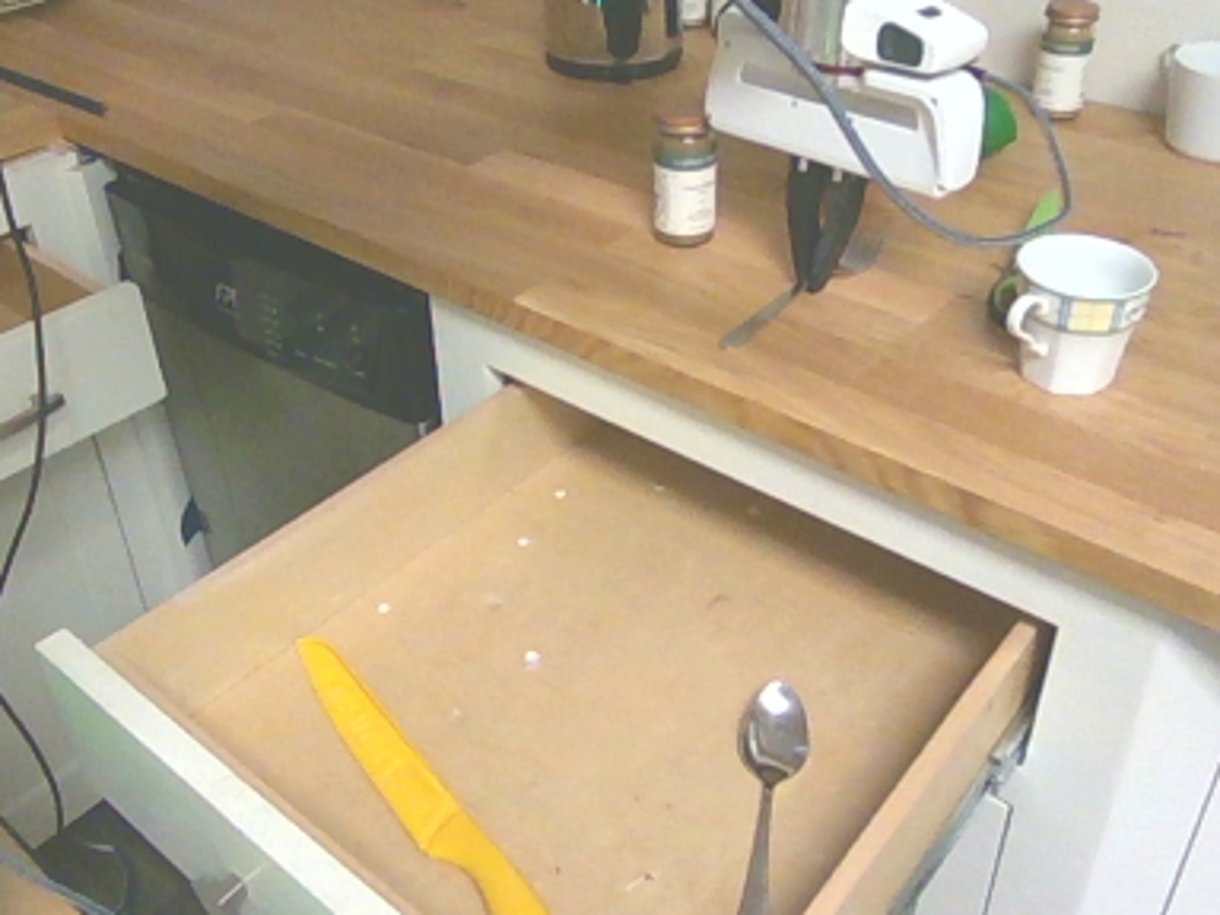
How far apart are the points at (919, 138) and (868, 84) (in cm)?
4.7
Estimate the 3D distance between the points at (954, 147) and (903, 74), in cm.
5.4
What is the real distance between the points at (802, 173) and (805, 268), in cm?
6.9
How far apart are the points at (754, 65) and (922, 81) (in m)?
0.136
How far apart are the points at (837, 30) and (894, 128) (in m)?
0.072
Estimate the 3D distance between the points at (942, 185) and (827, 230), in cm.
10.1
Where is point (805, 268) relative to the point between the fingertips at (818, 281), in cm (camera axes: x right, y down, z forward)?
-1.1, -0.8, -1.1
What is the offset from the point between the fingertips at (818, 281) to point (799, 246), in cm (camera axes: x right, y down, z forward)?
-1.6, -2.4, -1.3
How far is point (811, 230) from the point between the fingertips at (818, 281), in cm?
4.3
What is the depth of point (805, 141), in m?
0.825
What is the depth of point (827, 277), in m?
0.869
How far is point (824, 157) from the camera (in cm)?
81.9
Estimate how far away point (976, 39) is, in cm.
74.8
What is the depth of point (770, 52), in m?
0.822
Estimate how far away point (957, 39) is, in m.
0.736
